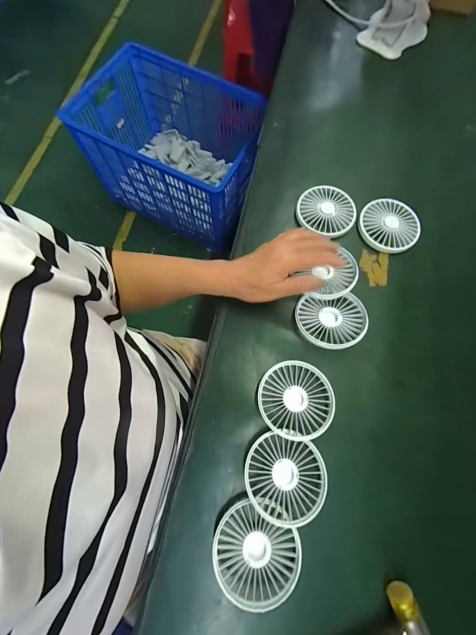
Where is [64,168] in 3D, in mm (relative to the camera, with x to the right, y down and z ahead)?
(-867, -743, 1229)

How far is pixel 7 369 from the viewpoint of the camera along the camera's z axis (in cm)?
14.0

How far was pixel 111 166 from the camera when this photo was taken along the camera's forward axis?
3.211 ft

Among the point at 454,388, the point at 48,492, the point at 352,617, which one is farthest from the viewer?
the point at 454,388

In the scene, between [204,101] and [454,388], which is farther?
[204,101]

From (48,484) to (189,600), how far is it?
0.231m

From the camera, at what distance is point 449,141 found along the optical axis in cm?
45.0

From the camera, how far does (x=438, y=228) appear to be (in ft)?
1.212

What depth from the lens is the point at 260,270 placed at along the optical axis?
28.8 cm

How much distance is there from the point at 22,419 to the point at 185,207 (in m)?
1.000

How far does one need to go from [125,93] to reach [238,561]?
1.469 metres

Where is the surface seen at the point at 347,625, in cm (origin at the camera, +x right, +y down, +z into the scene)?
(11.1, 31.1, 24.9)

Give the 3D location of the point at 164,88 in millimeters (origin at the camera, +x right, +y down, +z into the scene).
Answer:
(-314, -971, 1044)

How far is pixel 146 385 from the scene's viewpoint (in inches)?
9.04

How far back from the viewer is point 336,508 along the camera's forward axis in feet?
0.997

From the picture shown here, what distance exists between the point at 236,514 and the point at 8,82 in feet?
7.295

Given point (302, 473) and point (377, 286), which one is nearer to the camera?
point (302, 473)

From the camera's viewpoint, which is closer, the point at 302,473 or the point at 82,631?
the point at 82,631

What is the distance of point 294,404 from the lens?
0.962 ft

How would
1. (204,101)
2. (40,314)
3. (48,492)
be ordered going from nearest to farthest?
(48,492), (40,314), (204,101)

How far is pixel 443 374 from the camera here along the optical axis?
0.325 m

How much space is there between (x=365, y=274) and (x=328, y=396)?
0.184 metres

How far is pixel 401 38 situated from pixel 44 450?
83.1cm
